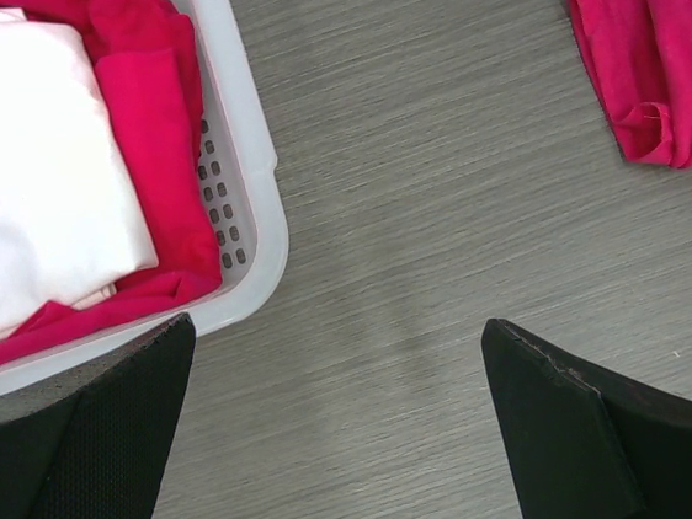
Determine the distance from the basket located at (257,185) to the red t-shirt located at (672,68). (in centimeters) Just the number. 26.3
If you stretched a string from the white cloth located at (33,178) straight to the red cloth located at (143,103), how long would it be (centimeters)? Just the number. 7.4
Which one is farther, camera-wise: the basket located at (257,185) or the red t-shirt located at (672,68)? red t-shirt
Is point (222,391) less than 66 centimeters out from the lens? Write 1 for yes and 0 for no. 1
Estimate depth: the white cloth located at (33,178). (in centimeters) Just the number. 27.0
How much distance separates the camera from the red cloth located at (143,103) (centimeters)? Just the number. 28.7
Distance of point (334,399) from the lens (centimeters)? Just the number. 29.8
